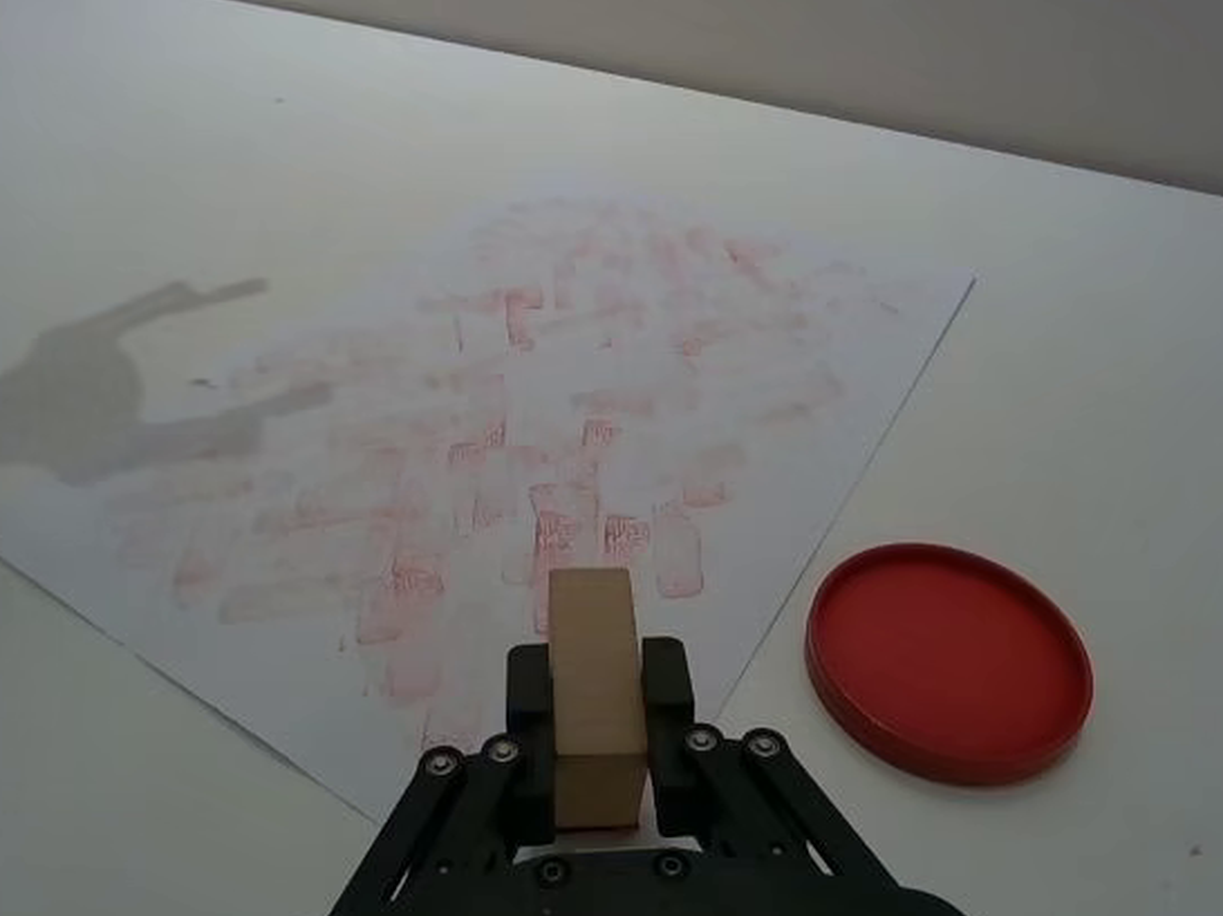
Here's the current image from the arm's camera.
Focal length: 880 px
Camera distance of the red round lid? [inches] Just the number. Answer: 8.1
